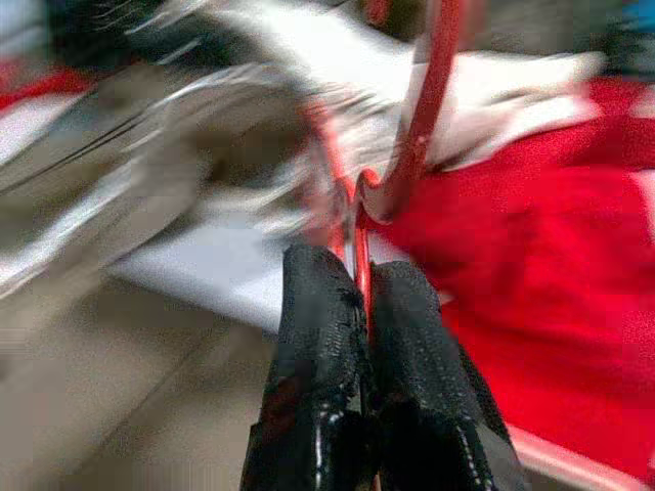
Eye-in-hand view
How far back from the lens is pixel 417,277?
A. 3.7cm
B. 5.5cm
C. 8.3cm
C
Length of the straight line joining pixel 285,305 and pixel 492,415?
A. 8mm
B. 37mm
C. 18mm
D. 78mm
B
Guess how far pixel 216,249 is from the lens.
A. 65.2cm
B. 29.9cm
B
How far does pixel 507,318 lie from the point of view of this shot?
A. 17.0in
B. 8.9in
B
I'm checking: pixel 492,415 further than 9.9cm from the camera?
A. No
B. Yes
A
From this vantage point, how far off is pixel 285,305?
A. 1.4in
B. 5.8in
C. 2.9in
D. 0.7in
C
